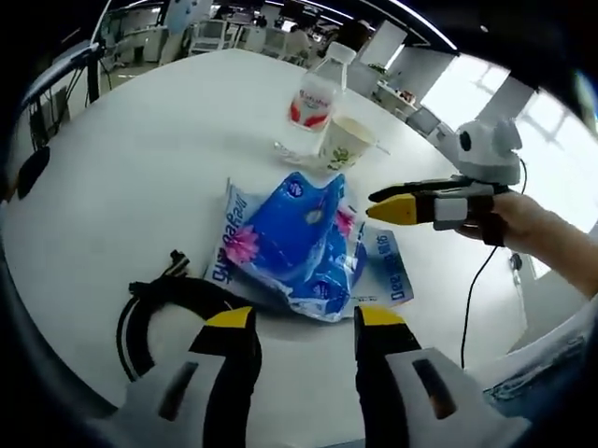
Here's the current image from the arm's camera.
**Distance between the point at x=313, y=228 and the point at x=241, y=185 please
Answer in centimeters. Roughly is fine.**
10cm

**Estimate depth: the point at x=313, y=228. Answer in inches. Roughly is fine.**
7in

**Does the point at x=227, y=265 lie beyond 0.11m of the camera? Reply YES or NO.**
YES

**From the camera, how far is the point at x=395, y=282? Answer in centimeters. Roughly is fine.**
20cm

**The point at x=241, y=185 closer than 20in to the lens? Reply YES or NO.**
YES

